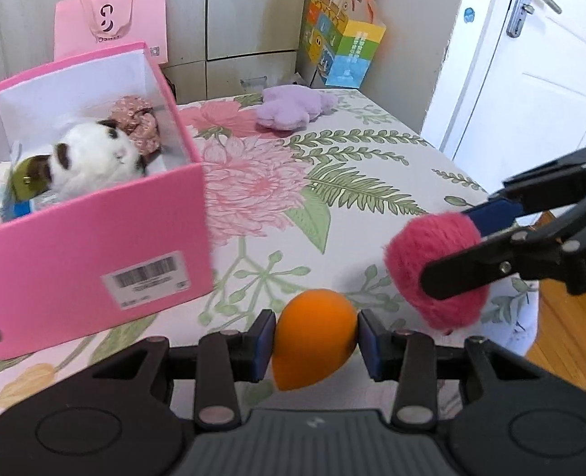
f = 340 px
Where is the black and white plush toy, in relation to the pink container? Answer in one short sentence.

The black and white plush toy is inside the pink container.

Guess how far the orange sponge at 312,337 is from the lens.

14.3 cm

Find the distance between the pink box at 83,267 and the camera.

15.7 cm

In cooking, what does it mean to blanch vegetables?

Boil briefly, then cool in ice water

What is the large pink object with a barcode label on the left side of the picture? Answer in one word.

Box

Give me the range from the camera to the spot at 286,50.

109.7 cm

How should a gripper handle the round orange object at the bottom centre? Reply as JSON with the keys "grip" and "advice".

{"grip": "gentle", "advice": "Close the fingers evenly on both sides and avoid squeezing hard."}

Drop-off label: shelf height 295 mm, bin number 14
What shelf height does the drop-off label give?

295 mm

